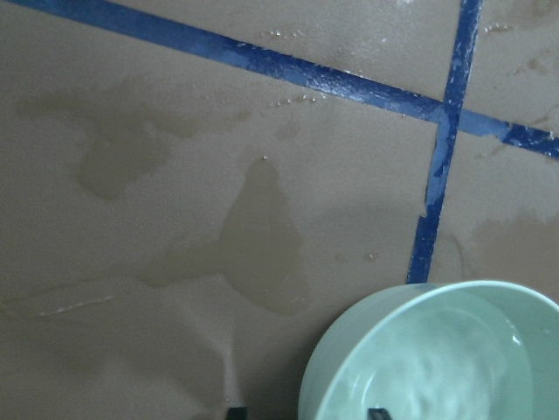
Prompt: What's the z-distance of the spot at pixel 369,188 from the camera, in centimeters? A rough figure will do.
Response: From where the picture was taken, the spot at pixel 369,188 is about 17 cm away.

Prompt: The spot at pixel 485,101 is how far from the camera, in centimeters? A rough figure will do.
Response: The range from the camera to the spot at pixel 485,101 is 18 cm.

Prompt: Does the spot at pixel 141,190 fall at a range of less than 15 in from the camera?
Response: yes

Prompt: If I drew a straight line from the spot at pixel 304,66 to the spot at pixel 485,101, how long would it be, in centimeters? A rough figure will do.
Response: The actual distance between the spot at pixel 304,66 and the spot at pixel 485,101 is close to 9 cm.

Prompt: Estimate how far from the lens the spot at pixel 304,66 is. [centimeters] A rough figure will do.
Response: The camera is separated from the spot at pixel 304,66 by 17 cm.

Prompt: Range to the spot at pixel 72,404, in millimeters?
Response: Along the camera's viewing axis, the spot at pixel 72,404 is 152 mm out.

